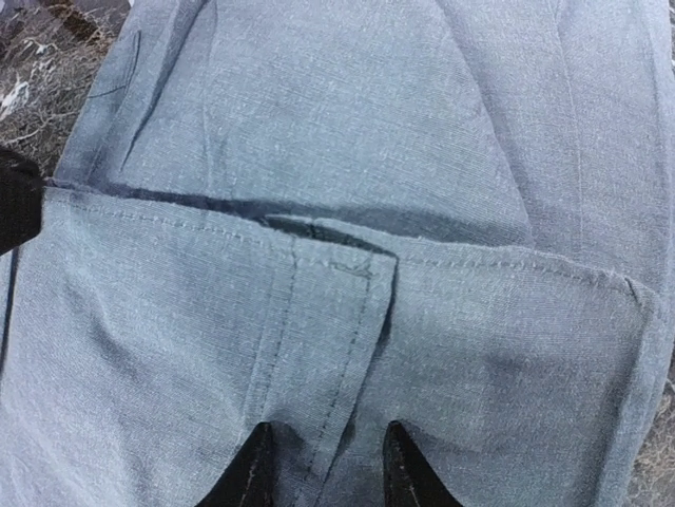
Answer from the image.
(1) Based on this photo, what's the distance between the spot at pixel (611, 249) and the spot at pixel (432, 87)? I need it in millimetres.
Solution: 77 mm.
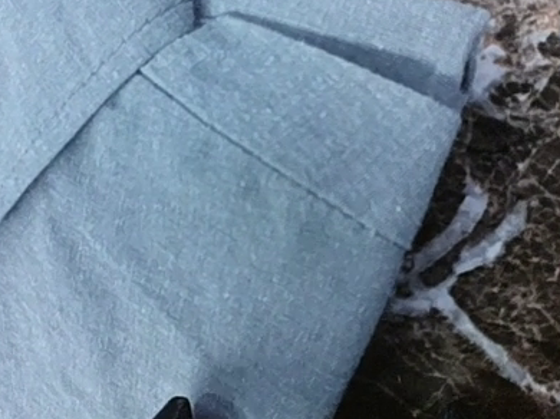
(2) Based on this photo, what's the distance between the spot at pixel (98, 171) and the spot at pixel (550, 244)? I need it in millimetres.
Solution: 96 mm.
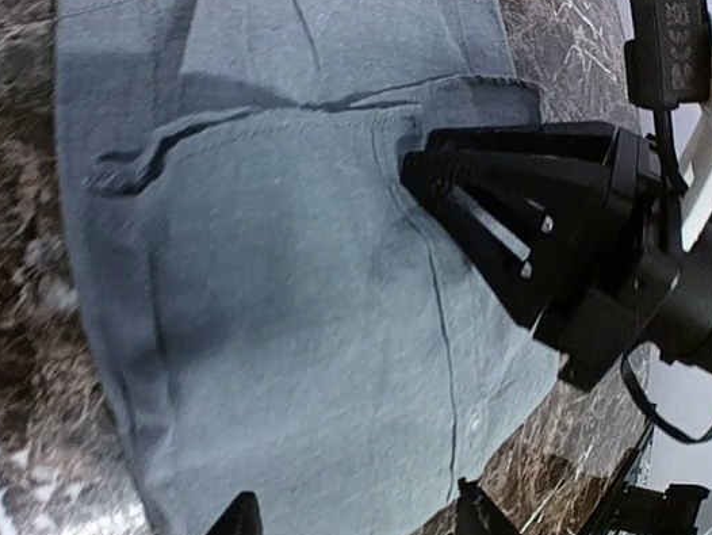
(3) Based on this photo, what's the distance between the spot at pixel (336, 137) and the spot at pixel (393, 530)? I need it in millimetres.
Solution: 177 mm.
